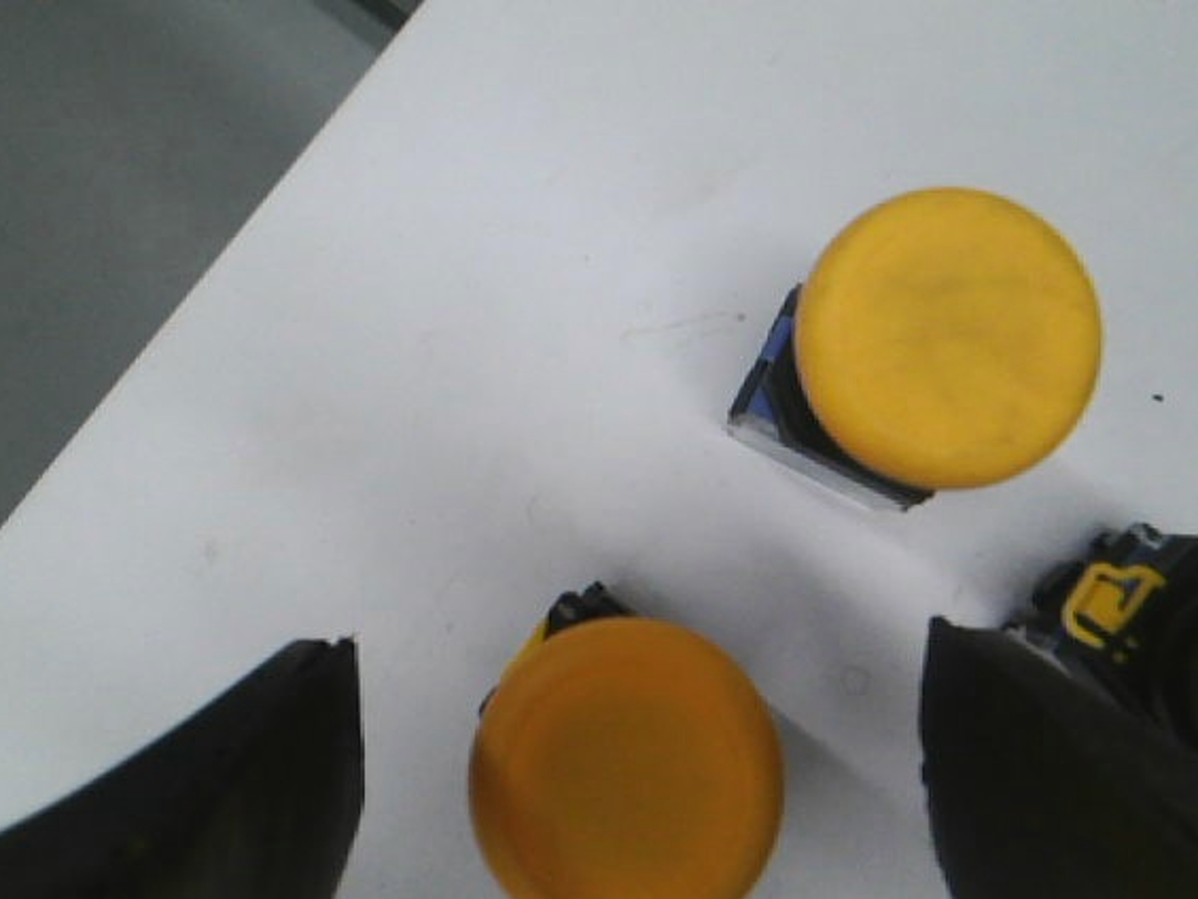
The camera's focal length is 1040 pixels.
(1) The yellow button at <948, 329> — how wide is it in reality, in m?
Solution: The yellow button at <948, 329> is roughly 0.038 m across.
